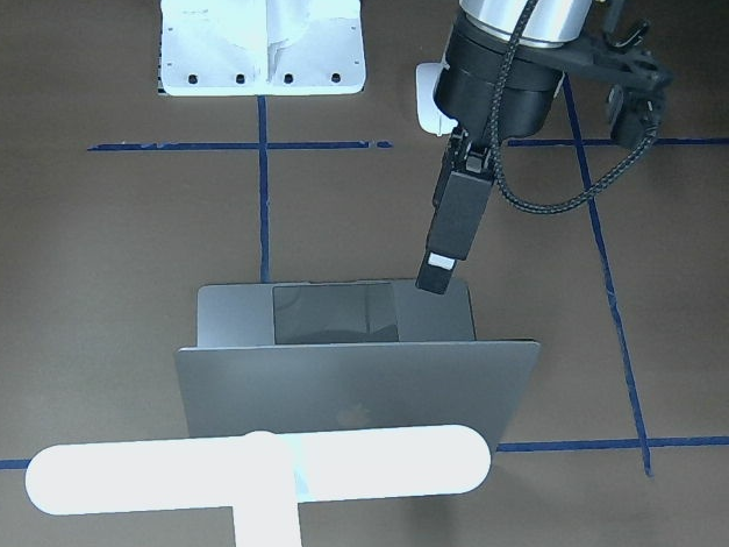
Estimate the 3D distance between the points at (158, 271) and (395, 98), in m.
0.385
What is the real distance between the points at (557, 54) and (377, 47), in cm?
64.7
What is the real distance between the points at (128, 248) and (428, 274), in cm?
49.2
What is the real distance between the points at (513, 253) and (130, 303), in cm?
44.9
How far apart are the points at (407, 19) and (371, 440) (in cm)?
79.8
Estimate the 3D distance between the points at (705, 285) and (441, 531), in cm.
44.1
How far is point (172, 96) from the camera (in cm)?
101.8
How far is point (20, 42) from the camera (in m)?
1.055
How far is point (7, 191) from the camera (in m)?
0.956
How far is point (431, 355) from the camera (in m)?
0.671
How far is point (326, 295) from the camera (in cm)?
90.4
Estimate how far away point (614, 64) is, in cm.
48.0
